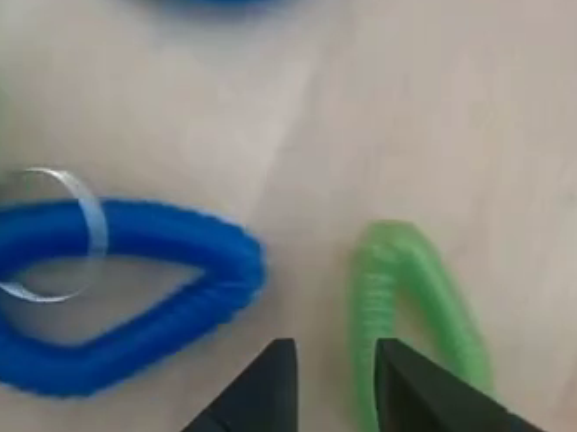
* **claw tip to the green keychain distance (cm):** 3.4
